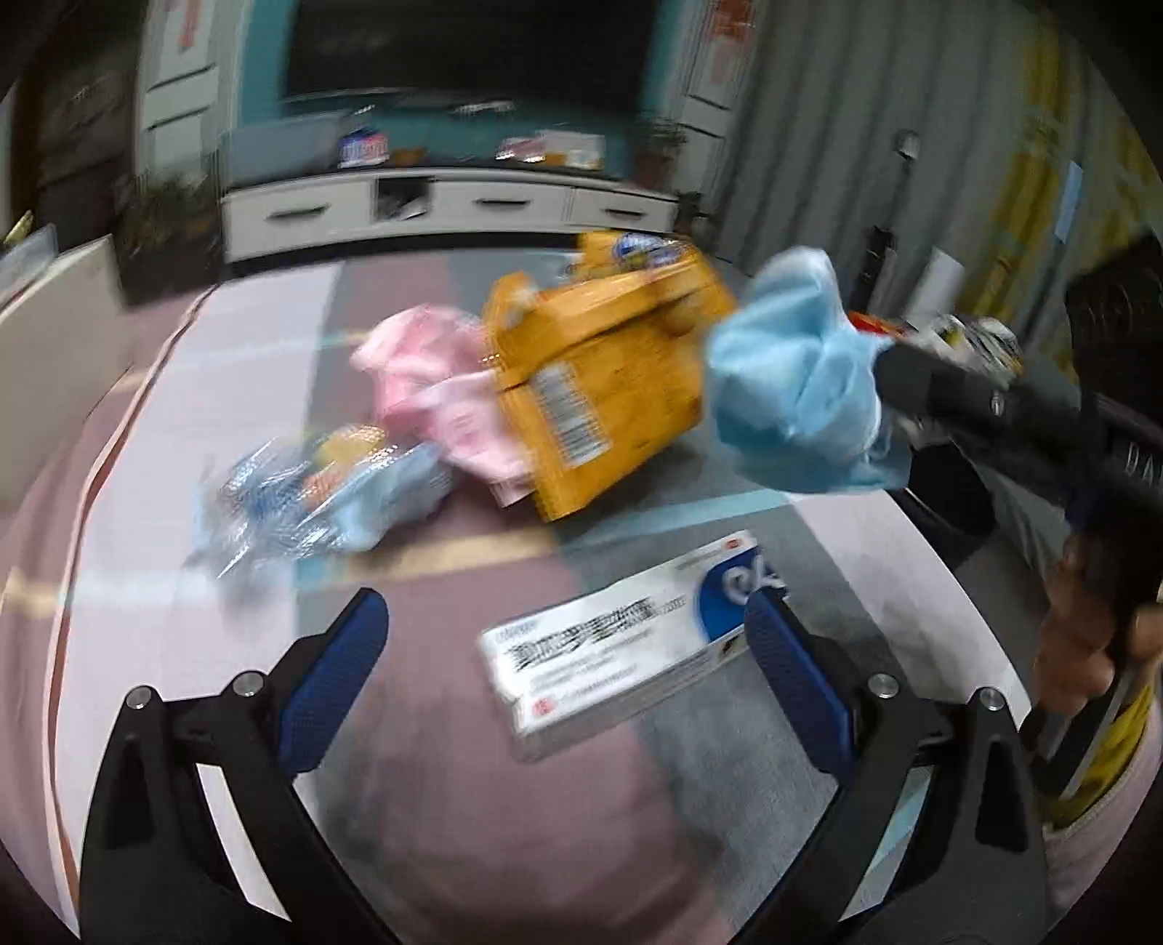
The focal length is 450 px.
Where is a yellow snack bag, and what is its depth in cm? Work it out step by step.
Location: (604, 371)
Endpoints: (567, 283), (661, 451)
Apparent size = sqrt((661 - 567)^2 + (451 - 283)^2) = 193 px
Physical size ≈ 8.2 cm
Depth = focal length * physical size / apparent size = 450 * 8.2 / 193 = 19.1 cm
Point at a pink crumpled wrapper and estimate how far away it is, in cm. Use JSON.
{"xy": [444, 386], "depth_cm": 19.0}
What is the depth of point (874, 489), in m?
0.113
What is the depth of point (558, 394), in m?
0.172
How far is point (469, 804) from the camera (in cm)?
11.6
